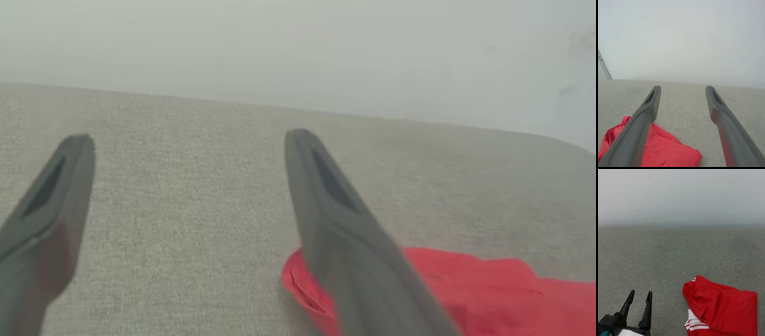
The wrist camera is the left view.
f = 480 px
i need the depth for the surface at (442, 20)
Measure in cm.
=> 75.7 cm
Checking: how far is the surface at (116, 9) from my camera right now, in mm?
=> 573 mm
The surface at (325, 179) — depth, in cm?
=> 9.3 cm
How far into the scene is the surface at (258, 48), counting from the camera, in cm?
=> 67.3 cm
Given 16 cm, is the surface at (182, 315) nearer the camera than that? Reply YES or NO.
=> NO
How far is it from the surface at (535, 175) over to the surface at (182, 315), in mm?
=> 438 mm
